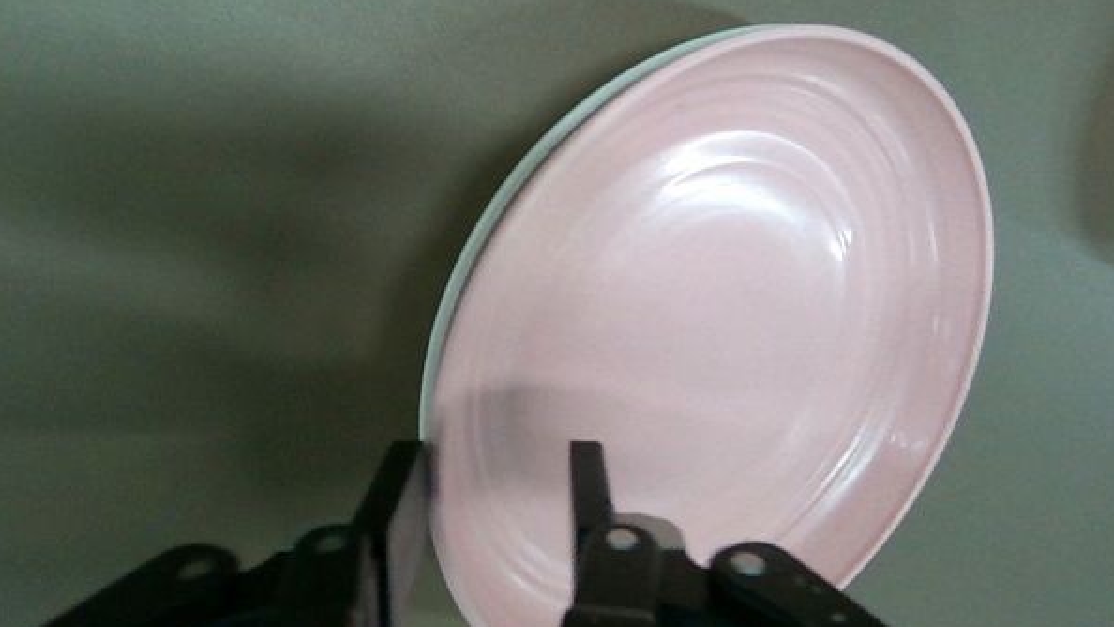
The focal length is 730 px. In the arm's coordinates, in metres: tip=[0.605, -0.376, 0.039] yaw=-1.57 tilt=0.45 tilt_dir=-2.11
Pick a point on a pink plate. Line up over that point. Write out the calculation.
Pink plate: pixel (726, 280)
Spot straight below the gripper: (482, 458)
Gap right in the picture ≈ 0.071 m
Gap up in the picture ≈ 0.031 m
Picture right, in the arm's axes = (cos(yaw), sin(yaw)) = (cos(-1.57), sin(-1.57)) = (0.001, -1.000)
Picture up, in the arm's axes = (-sin(yaw), cos(yaw)) = (1.000, 0.001)
Move = gap right × picture right + gap up × picture up = 0.071 × (0.001, -1.000) + 0.031 × (1.000, 0.001) = (0.031, -0.071) m
New position = tip + move = (0.605, -0.376) + (0.031, -0.071) = (0.636, -0.447) m
Distance to move = √(0.031² + (-0.071)²) = 0.077 m
Lined up before the move (within 0.02 m)? 0.077 ≥ 0.02, so no
